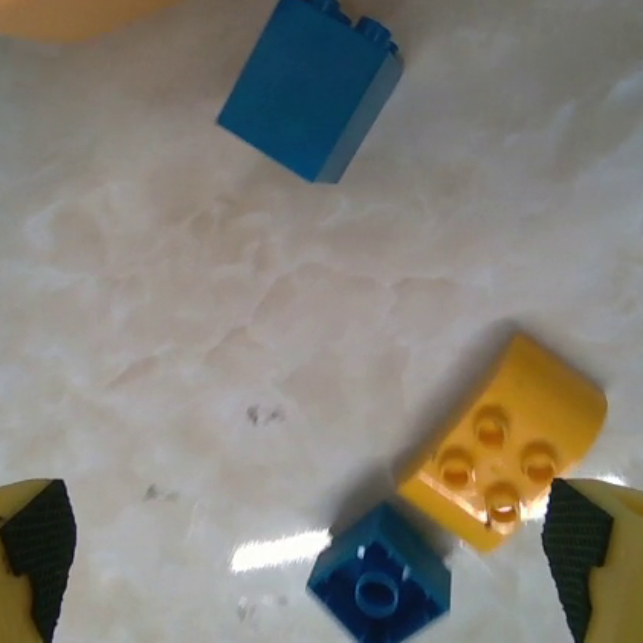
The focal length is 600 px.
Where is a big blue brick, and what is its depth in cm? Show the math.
Pixel: (310, 81)
Edges: (272, 157), (350, 21)
Size in pixels = sqrt((350 - 272)**2 + (157 - 21)**2) = 157 px
Physical size ~ 3.9 cm
Distance from the camera = focal length * physical size / size in pixels = 600 * 3.9 / 157 = 14.9 cm
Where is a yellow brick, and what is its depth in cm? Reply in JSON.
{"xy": [503, 439], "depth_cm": 16.6}
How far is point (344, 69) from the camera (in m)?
0.15
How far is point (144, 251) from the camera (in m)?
0.21
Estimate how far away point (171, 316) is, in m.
0.21
